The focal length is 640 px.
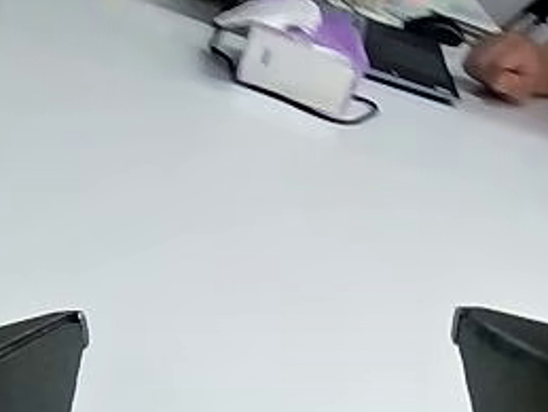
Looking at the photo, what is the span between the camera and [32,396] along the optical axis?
8.3 cm

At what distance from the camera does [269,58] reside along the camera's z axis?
48.4 cm

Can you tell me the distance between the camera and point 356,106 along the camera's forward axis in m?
0.527

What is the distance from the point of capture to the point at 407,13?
91.5 centimetres
